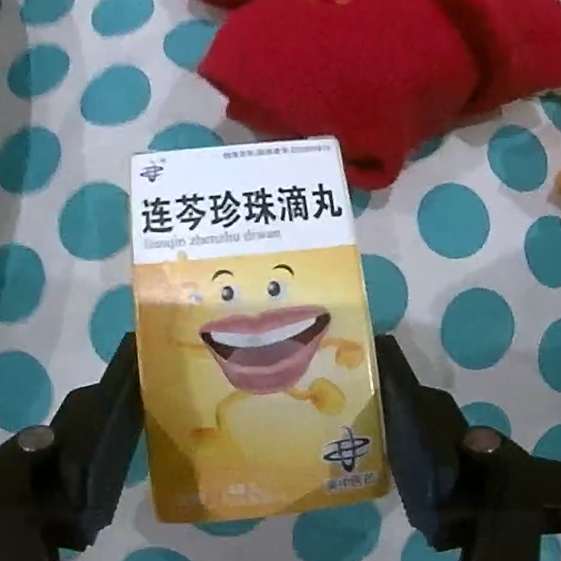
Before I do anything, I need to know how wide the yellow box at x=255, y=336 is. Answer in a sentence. A grasp on the yellow box at x=255, y=336 requires a jaw opening of about 0.049 metres.
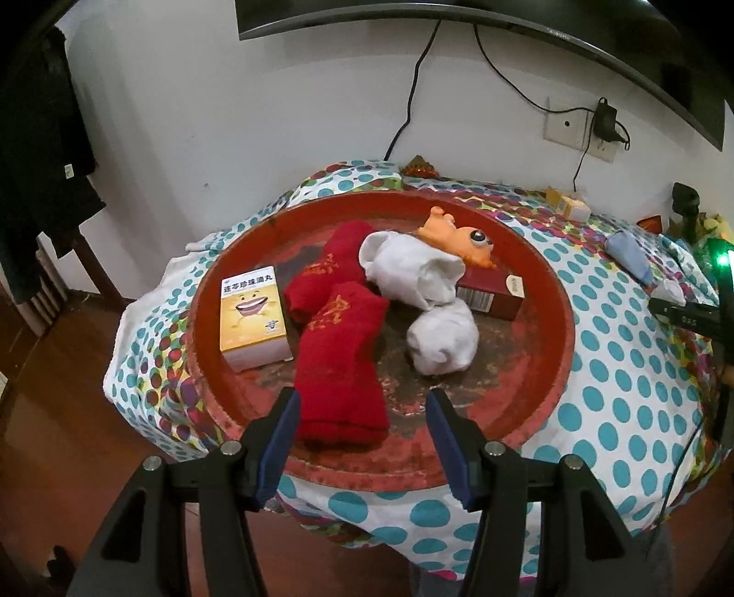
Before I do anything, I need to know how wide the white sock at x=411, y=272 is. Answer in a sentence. A grasp on the white sock at x=411, y=272 requires a jaw opening of about 0.048 metres.
